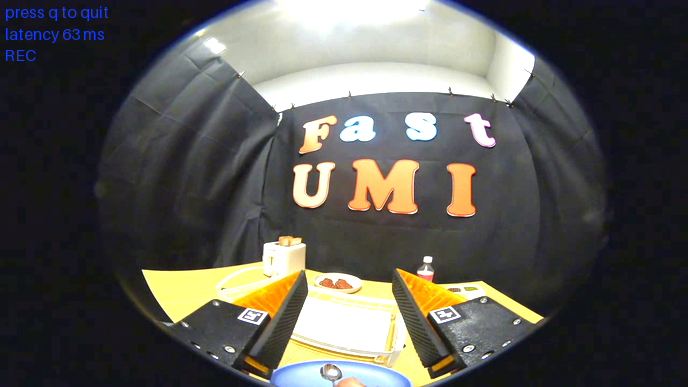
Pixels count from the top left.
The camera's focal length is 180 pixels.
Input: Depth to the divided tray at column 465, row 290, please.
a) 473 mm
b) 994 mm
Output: a) 473 mm
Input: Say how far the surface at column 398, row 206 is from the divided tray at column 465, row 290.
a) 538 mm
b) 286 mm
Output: a) 538 mm
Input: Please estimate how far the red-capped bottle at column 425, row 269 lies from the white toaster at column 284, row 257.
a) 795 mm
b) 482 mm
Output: b) 482 mm
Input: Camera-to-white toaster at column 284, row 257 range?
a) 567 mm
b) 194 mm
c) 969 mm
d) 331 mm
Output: a) 567 mm
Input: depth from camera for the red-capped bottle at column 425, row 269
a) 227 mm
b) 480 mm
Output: b) 480 mm
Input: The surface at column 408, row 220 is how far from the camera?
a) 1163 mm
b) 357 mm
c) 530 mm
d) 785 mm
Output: d) 785 mm
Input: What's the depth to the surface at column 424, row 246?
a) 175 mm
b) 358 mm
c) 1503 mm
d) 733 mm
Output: d) 733 mm
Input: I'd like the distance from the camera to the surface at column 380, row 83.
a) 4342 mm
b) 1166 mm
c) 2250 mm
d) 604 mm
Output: b) 1166 mm
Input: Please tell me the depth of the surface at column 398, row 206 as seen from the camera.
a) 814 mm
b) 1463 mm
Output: a) 814 mm
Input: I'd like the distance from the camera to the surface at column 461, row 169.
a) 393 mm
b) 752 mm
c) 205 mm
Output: b) 752 mm
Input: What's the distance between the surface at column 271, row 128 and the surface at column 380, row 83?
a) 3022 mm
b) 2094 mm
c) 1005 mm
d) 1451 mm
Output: c) 1005 mm
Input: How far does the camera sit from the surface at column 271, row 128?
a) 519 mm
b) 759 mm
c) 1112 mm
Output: c) 1112 mm
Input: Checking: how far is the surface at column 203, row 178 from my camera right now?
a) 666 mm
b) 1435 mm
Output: a) 666 mm
